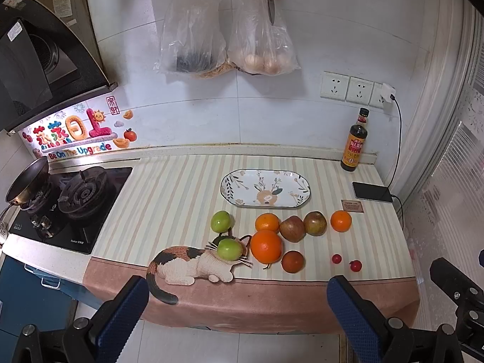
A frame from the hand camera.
From the camera's view, the black gas hob seen at (58, 216) is on which side of the smaller orange seen at (267, 220): left or right? left
If a caption for this image read 'the black gas hob seen at (58, 216) is on the left, the smaller orange seen at (267, 220) is on the right', would the caption contain an error? no
